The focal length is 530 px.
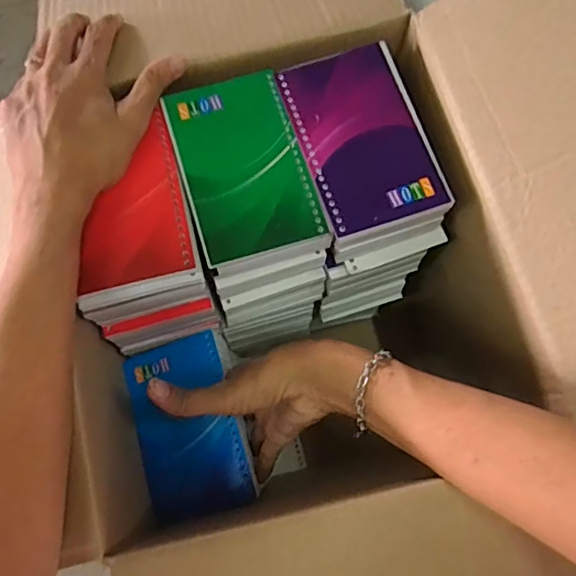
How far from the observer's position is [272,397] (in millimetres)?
343

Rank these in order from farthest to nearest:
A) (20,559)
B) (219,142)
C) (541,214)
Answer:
(219,142), (541,214), (20,559)

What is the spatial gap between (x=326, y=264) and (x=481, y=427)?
0.17 meters

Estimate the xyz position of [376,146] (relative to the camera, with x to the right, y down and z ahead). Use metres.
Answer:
(0.060, -0.096, 0.361)

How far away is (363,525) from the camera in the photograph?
0.968 feet

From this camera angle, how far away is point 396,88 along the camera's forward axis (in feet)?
1.23

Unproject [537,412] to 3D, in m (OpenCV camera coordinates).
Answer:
(0.122, 0.061, 0.261)

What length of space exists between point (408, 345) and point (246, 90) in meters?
0.35

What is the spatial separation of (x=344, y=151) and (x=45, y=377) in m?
0.23

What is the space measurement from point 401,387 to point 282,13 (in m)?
0.29

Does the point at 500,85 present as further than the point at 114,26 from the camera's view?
No

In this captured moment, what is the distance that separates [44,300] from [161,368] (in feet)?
0.48

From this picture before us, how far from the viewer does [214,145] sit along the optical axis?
1.191 feet

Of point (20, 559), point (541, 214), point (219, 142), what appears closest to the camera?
point (20, 559)

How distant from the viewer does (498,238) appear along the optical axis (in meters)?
0.34

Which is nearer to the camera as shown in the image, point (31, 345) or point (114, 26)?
point (31, 345)

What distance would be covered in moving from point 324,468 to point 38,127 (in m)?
0.41

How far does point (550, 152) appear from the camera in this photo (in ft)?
1.08

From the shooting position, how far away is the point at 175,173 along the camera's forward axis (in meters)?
0.36

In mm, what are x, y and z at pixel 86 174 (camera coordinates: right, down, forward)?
(-124, -70, 327)

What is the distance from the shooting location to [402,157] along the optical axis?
35.7 cm

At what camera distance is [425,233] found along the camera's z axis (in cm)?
39.6

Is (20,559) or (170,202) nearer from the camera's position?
(20,559)
